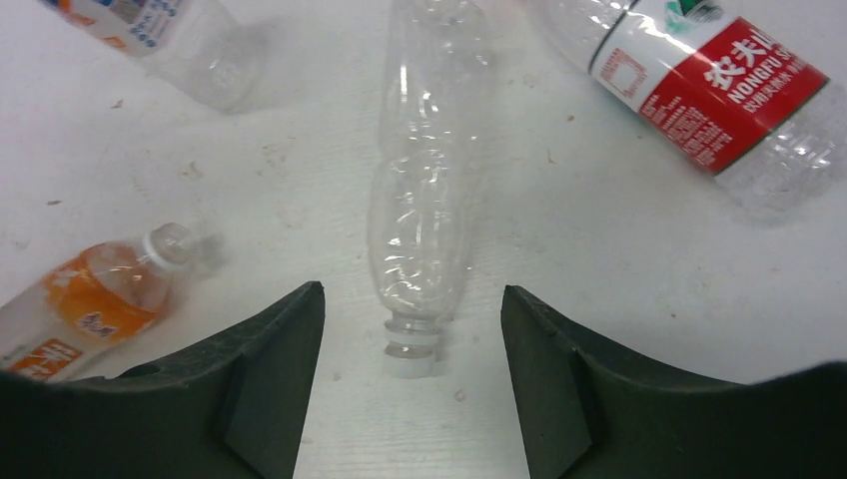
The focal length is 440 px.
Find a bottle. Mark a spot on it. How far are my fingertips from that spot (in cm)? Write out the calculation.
Where the fingertips would meet: pixel (411, 292), depth ~ 14.9 cm
Bottle: pixel (98, 299), depth ~ 25.5 cm
Forward = object depth - fingertip depth = 25.5 - 14.9 = 10.6 cm
Right of the fingertips ~ -18.9 cm
Down from the fingertips ~ 1.8 cm
Distance = sqrt(forward**2 + right**2 + down**2) = sqrt(10.6**2 + (-18.9)**2 + 1.8**2) = 21.7 cm
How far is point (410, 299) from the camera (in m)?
0.236
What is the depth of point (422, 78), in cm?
26.8
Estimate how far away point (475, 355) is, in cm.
25.9
